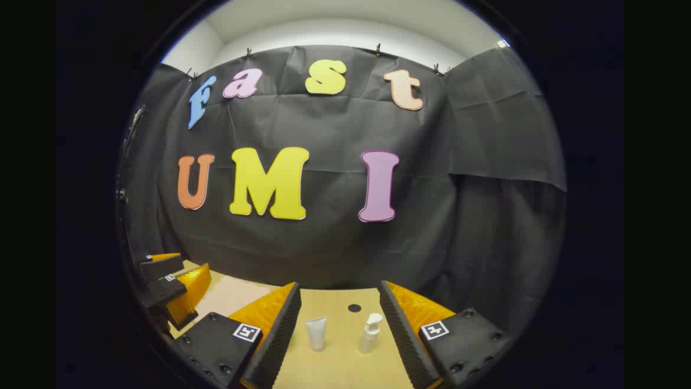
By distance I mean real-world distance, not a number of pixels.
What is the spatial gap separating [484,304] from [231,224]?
4.172 feet

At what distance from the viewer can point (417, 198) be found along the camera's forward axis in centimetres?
84.1

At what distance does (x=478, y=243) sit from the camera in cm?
73.8

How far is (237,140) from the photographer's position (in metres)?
0.77

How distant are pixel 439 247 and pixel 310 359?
802 mm

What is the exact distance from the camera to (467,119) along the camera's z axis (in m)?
0.80

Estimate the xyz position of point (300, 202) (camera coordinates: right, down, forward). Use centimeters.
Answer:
(-18.0, 3.2, 77.3)

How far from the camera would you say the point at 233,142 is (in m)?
0.77

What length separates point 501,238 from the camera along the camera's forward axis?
0.63 metres

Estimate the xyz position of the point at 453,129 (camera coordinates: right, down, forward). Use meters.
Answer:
(0.580, -0.411, 0.886)

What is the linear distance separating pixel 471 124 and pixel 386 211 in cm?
68.0

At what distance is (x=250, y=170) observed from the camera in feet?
2.50

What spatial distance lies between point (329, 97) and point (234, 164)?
55.3 cm

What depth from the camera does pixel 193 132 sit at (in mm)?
766

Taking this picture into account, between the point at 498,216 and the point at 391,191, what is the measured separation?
0.52m

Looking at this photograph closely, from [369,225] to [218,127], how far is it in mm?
926

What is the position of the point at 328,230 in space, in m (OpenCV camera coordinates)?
(-0.067, 0.164, 0.775)

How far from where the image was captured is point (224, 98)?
0.76 metres
